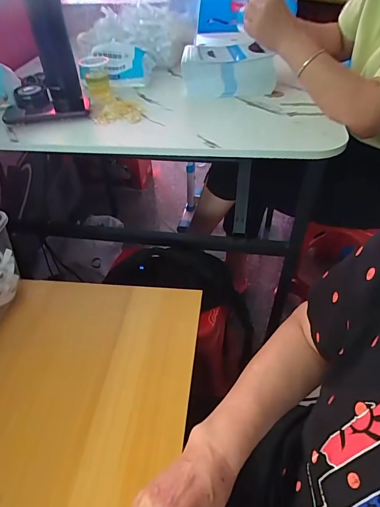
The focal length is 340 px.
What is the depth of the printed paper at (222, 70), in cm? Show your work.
Opposite edges: (181, 72), (275, 70)
Physical size ~ 19.1 cm
Size in the image = sqrt((275 - 181)**2 + (72 - 70)**2) = 94 px
Distance from the camera = focal length * physical size / size in the image = 340 * 19.1 / 94 = 69.1 cm
